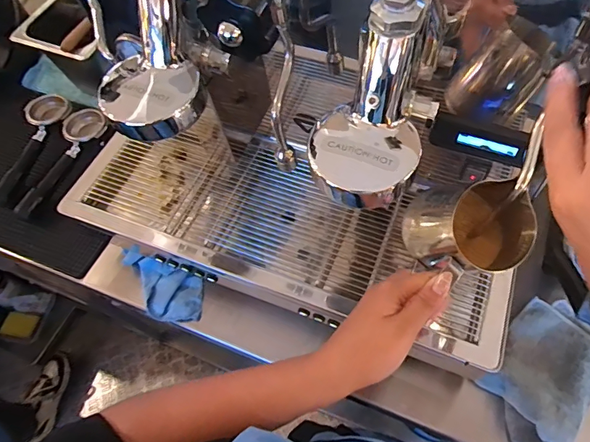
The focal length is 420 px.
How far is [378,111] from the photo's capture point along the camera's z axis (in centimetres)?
34.5

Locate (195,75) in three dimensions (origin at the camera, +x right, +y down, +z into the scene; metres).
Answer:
(-0.095, -0.141, 0.407)

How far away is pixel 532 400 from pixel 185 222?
1.578 feet

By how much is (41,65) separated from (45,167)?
0.959 feet

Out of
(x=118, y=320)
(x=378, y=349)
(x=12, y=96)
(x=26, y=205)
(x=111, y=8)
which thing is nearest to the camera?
(x=378, y=349)

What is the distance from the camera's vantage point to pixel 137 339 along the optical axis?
5.072ft

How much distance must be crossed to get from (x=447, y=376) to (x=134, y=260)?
49.0cm

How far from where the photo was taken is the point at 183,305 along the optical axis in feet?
2.066

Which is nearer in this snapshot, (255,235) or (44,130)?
(255,235)

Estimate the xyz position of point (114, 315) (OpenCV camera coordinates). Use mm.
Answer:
(-601, 316, 1494)

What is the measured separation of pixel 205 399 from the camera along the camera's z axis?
1.173 feet

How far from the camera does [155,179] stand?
2.067 ft

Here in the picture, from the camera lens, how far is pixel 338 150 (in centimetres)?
33.8

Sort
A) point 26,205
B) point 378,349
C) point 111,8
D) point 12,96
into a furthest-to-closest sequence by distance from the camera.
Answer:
point 12,96, point 26,205, point 111,8, point 378,349

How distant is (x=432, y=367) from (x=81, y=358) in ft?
3.716

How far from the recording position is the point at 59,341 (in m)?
1.425

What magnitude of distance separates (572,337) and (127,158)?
0.652 metres

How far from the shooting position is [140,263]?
25.71 inches

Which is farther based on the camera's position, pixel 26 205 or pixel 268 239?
pixel 26 205

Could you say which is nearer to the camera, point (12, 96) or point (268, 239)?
point (268, 239)

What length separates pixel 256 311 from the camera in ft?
2.411

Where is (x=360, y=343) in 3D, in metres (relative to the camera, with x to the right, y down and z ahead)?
(0.050, 0.093, 0.324)

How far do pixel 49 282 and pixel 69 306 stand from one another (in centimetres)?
21.5
